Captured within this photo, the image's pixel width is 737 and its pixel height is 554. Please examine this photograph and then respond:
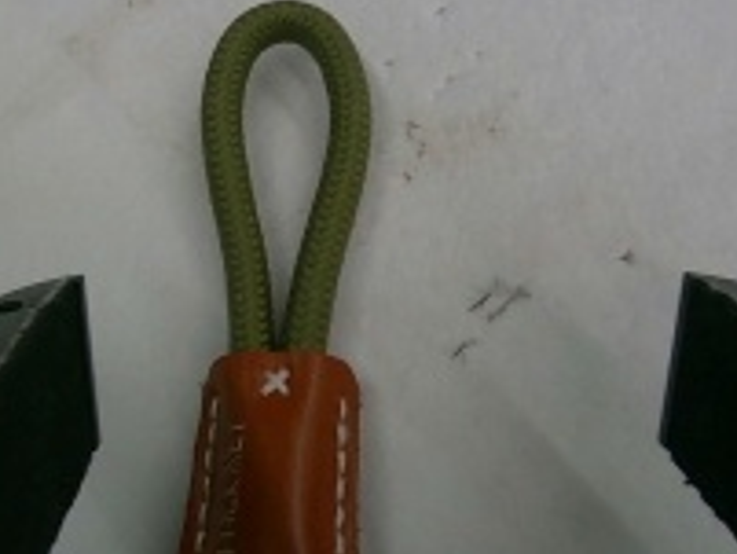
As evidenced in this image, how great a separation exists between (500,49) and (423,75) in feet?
0.048

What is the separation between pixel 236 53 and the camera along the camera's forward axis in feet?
0.454

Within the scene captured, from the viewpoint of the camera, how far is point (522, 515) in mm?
114

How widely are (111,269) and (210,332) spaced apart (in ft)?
0.074

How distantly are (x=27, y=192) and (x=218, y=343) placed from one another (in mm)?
50

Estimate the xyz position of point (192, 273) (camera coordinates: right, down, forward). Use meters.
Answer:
(-0.030, -0.001, 0.134)

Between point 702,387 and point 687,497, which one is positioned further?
point 687,497

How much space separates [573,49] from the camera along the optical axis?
0.480 feet

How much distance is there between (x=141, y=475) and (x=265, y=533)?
0.093ft

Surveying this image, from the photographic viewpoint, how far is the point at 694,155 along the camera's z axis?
13.5 centimetres

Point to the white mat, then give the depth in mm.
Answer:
[658, 75], 142 mm

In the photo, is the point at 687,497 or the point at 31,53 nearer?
the point at 687,497

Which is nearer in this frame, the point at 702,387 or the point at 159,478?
the point at 702,387

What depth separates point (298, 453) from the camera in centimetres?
10.7

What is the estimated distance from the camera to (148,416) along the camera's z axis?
12.4cm

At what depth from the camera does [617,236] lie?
13.0 cm

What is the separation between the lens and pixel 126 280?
0.135 m

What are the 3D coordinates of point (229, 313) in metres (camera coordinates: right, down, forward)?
(-0.023, 0.006, 0.131)

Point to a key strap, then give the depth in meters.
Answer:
(287, 365), 0.112 meters
